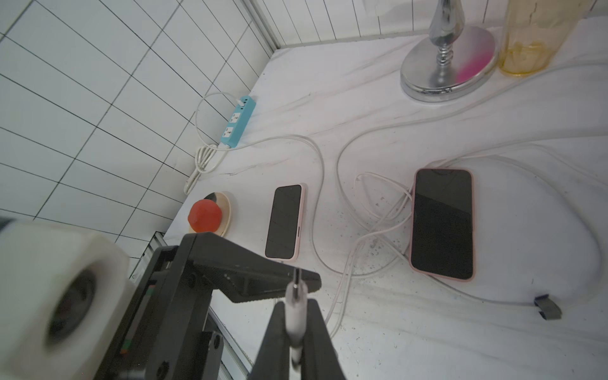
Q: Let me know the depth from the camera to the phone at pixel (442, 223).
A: about 30.0 centimeters
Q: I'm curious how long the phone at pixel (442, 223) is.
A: about 14.8 centimeters
